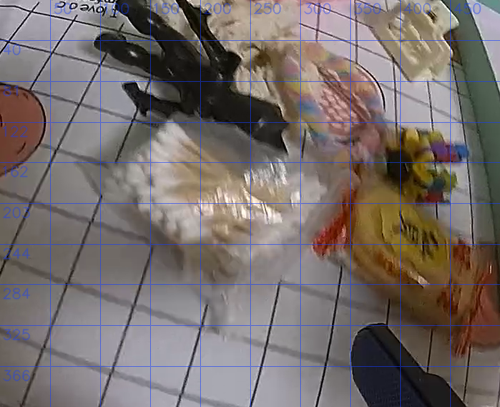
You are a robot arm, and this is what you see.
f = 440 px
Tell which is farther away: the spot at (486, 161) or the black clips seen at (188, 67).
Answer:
The spot at (486, 161)
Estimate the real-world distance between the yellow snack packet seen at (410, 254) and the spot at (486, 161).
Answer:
123 mm
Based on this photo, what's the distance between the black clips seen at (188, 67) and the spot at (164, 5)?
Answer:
53 mm
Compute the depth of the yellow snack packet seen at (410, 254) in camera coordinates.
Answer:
208 mm
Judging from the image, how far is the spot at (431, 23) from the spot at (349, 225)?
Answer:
170 mm
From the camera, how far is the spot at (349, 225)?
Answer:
210 mm
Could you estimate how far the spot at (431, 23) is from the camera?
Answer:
274 mm
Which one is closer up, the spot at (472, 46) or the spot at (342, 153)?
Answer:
The spot at (342, 153)
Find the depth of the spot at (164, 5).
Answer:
233 mm
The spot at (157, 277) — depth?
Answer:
194 mm
